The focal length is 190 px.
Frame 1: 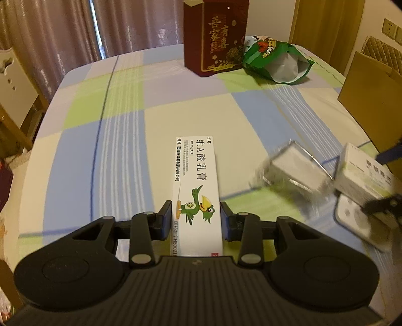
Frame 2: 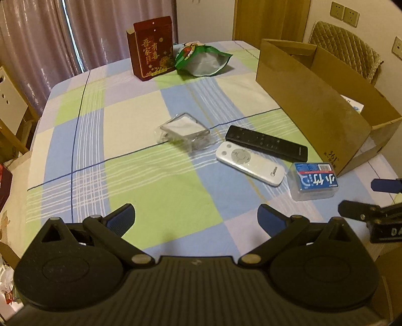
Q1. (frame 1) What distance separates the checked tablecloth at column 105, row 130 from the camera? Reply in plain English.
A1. It's about 23.7 cm away.

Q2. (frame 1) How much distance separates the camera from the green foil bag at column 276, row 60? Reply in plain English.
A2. I'd say 28.1 cm.

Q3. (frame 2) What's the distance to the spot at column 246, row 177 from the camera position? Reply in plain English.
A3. About 27.2 cm.

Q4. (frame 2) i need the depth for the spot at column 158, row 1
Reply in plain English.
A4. Roughly 95.4 cm.

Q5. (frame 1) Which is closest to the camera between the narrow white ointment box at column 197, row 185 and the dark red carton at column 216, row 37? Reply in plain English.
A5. Closer: the narrow white ointment box

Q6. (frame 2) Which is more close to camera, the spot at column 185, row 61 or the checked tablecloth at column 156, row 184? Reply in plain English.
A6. The checked tablecloth at column 156, row 184 is closer to the camera.

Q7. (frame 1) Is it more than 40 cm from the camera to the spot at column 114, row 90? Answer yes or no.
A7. no

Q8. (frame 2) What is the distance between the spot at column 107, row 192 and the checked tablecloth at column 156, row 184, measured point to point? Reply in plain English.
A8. About 7.7 cm, straight-line.

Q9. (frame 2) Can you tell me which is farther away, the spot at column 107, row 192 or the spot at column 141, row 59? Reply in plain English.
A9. That's the spot at column 141, row 59.

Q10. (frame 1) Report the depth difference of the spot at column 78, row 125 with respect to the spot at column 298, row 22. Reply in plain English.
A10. Close to -21.0 cm.

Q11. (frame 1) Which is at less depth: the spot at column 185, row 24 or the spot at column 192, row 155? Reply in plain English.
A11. The spot at column 192, row 155, it seems.

